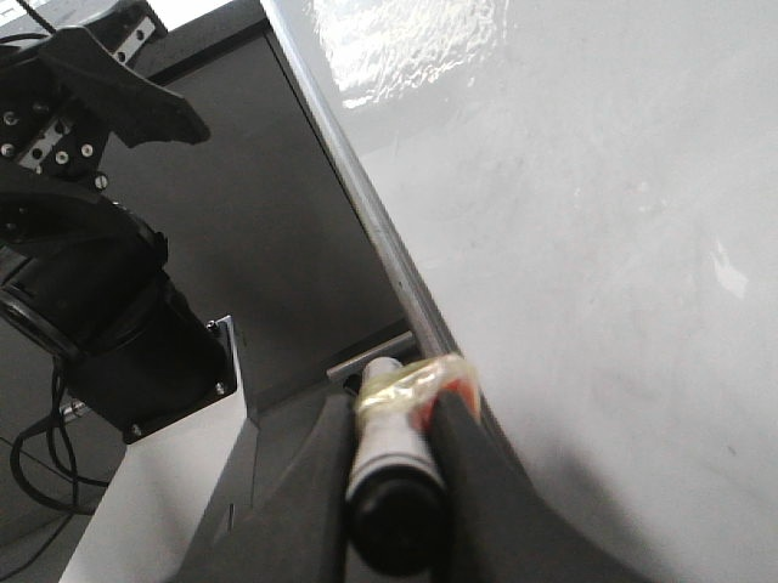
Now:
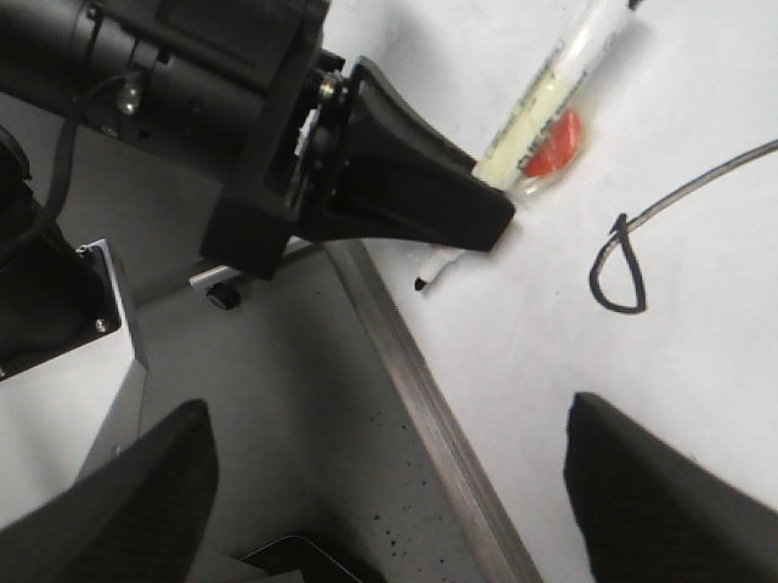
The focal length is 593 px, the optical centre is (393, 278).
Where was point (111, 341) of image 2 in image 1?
[228, 402]
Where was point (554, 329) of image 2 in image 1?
[591, 338]
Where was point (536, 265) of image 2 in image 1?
[571, 278]
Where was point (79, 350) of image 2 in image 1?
[202, 411]
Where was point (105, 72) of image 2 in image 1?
moved
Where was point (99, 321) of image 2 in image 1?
[218, 384]
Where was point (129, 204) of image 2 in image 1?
[273, 303]
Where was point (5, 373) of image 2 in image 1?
[142, 433]
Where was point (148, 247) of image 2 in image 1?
[291, 342]
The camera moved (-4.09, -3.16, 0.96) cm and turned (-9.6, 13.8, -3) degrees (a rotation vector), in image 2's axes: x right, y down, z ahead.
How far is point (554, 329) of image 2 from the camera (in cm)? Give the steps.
In image 1: (591, 338)
Lens distortion: small
Corrected for the turn = (591, 338) rotated by (9.6, -13.8, 3) degrees = (440, 244)
Disparity in x = 440 − 554 = -114 px
Pixels from centre = 440 − 393 = 47 px
Depth = (focal length × move right − pixels from centre × move ahead) / disparity = (593 × (-4.09) − 47 × 0.96) / (-114) = (-2425.37 − 45.12) / (-114) = -2470.49 / (-114) = 21.7 cm
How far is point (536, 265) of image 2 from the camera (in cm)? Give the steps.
In image 1: (571, 278)
Lens distortion: small
Corrected for the turn = (571, 278) rotated by (9.6, -13.8, 3) degrees = (426, 185)
Disparity in x = 426 − 536 = -110 px
Pixels from centre = 426 − 393 = 33 px
Depth = (focal length × move right − pixels from centre × move ahead) / disparity = (593 × (-4.09) − 33 × 0.96) / (-110) = (-2425.37 − 31.68) / (-110) = -2457.05 / (-110) = 22.3 cm
